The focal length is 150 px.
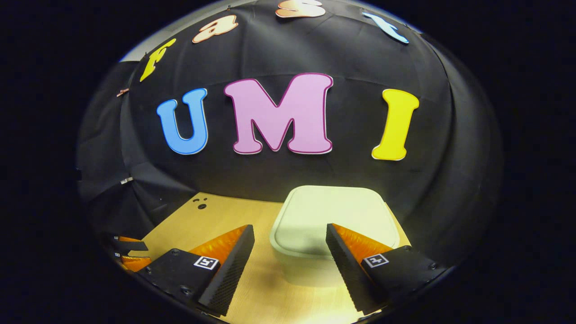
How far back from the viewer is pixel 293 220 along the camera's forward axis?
0.222 m

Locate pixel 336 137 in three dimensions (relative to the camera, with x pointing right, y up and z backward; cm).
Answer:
(15.7, 10.9, -44.2)

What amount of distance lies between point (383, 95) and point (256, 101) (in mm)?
415

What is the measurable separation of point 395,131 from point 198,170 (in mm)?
857

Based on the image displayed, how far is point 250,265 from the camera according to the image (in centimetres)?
33.9

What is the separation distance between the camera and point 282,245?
0.560 feet

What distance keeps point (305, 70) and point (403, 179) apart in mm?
619

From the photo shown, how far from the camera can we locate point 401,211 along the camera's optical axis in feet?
1.911

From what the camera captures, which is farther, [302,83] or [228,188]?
[228,188]

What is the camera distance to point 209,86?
0.382 meters

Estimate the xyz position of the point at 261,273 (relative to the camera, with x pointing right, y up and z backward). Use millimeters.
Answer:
(-81, -360, -310)

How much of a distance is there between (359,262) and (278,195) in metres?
0.598

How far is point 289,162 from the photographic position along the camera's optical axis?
1.703 ft

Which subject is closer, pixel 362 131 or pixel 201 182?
pixel 362 131

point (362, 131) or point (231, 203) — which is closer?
point (362, 131)

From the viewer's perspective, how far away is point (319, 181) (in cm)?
55.6

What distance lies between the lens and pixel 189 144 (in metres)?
0.500
